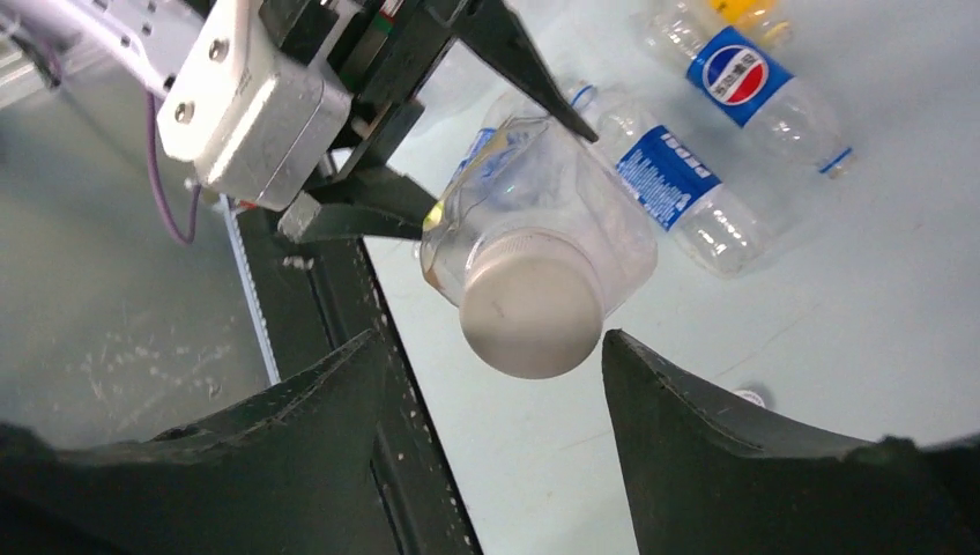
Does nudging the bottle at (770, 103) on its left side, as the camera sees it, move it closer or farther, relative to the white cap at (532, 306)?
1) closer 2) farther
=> 2)
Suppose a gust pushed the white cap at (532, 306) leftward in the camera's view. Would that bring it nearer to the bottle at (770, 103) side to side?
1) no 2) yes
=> 1)
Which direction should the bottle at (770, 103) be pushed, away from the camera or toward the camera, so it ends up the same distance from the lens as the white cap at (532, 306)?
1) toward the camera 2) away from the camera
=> 1)
